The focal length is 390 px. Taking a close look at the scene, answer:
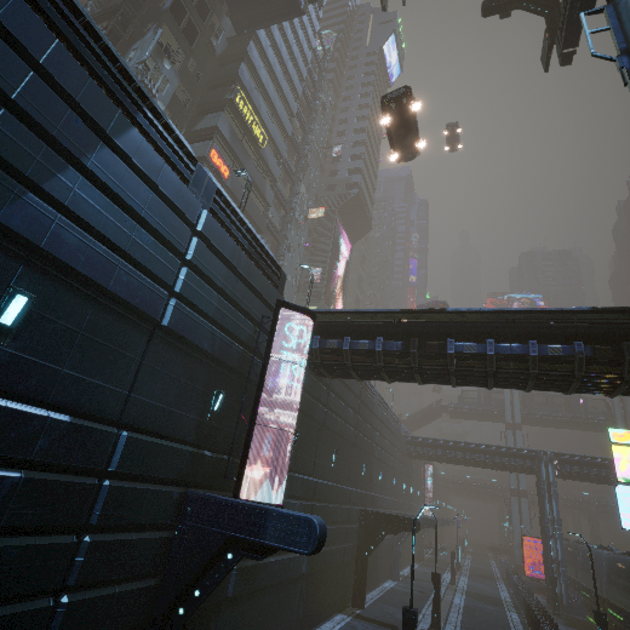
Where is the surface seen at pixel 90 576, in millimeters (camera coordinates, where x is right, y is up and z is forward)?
(-4226, -4871, 7634)

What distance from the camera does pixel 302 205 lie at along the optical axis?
48.2 m

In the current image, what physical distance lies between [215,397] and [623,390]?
44.1 feet

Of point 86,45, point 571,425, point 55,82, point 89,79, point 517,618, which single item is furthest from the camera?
point 571,425

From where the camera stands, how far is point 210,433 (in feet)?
37.1

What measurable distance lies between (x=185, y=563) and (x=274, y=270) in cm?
976

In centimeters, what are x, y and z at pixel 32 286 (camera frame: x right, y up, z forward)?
(-487, 51, 662)

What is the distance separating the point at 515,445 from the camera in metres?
58.8

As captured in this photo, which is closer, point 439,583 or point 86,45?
point 86,45

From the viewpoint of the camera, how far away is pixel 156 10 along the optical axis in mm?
24360

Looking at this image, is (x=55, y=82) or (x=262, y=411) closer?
(x=55, y=82)

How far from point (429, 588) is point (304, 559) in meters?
22.0

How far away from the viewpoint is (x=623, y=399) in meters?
56.7

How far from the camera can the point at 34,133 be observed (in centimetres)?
653

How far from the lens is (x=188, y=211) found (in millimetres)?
9941

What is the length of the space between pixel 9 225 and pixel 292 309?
9.04 m

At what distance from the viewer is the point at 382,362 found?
1547cm

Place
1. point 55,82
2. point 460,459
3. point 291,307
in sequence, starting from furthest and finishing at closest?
point 460,459 > point 291,307 > point 55,82

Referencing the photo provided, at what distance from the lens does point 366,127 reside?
203 ft

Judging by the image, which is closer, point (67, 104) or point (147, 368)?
point (67, 104)

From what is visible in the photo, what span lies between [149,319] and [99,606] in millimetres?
5609

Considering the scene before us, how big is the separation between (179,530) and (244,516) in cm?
168

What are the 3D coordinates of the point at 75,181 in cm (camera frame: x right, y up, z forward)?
(-447, 252, 705)
